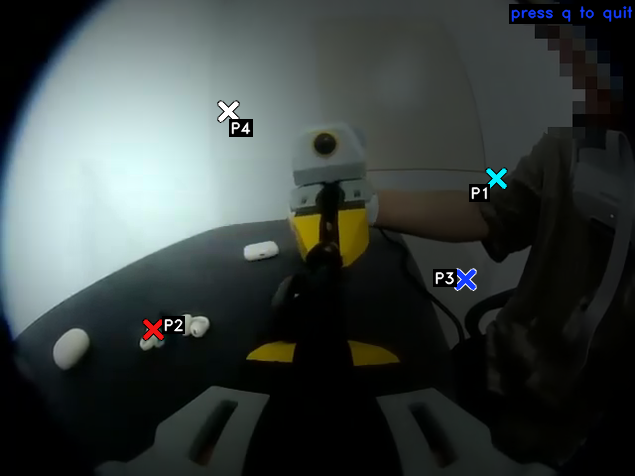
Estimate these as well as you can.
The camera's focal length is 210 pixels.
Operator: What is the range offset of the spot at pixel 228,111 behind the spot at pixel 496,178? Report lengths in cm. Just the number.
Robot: 10.7
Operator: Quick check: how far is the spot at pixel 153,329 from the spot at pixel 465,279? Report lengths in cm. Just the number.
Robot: 87.6
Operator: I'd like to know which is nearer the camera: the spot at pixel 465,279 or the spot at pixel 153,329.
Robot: spot at pixel 153,329
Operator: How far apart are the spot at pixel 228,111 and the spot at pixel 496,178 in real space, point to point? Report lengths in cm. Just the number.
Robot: 108.9
